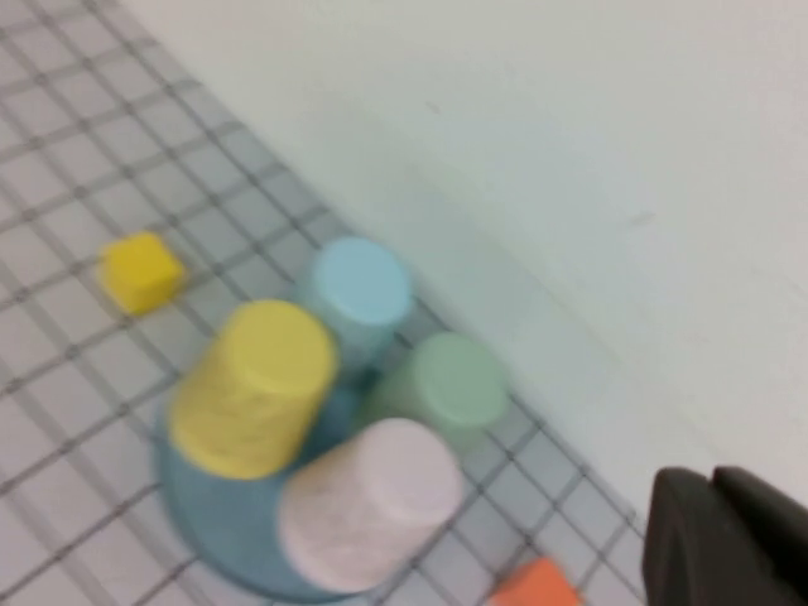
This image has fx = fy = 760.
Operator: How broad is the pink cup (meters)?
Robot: 0.069
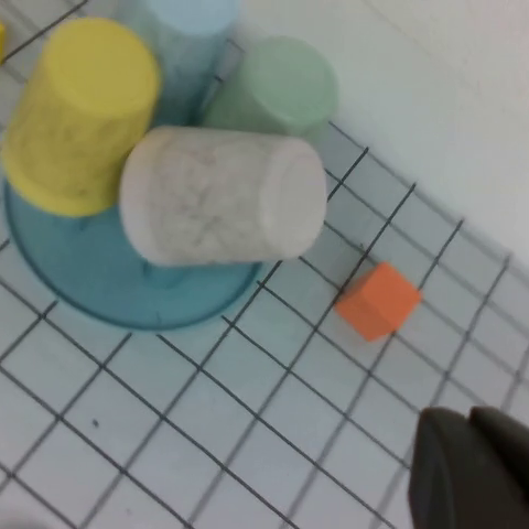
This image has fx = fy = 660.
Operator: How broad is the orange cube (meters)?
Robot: 0.052
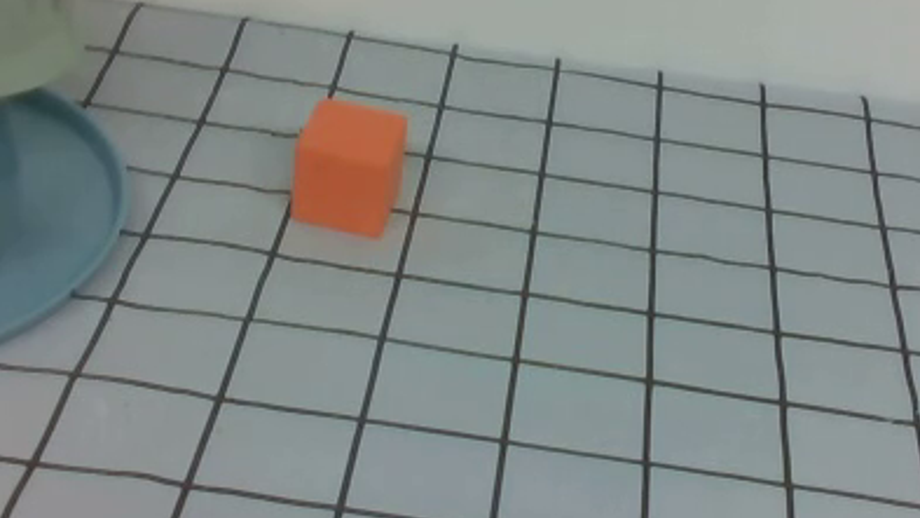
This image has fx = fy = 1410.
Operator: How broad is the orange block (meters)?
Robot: 0.041
